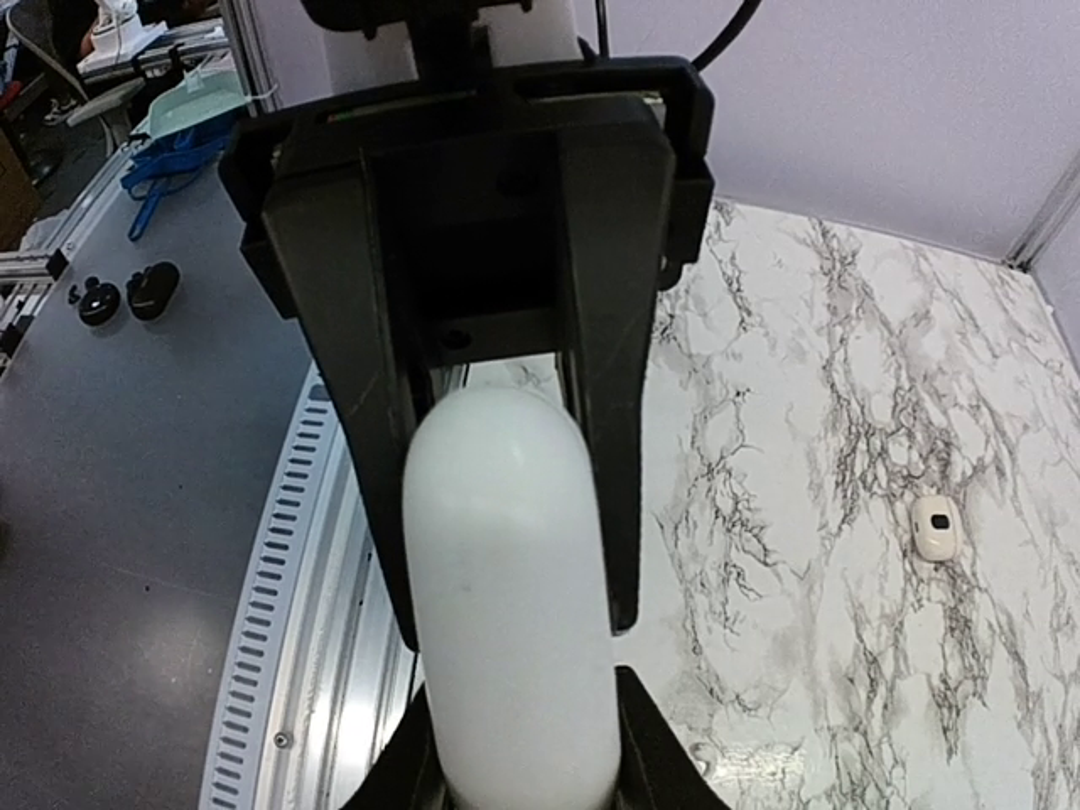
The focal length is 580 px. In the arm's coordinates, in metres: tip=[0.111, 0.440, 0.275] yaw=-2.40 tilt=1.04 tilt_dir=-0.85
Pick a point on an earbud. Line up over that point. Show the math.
Earbud: pixel (934, 527)
Spot straight below the gripper: (532, 695)
Offset right in the image ≈ 0.322 m
Offset up in the image ≈ 0.109 m
Image right, in the arm's axes = (cos(yaw), sin(yaw)) = (cos(-2.40), sin(-2.40)) = (-0.737, -0.675)
Image up, in the arm's axes = (-sin(yaw), cos(yaw)) = (0.675, -0.737)
Move = offset right * image right + offset up * image up = 0.322 * (-0.737, -0.675) + 0.109 * (0.675, -0.737) = (-0.164, -0.298) m
Target = tip + move = (0.111, 0.440) + (-0.164, -0.298) = (-0.053, 0.142) m
Length of the move = sqrt((-0.164)^2 + (-0.298)^2) = 0.340 m
Lined up before the move (within 0.02 m)? 0.340 >= 0.02, so no
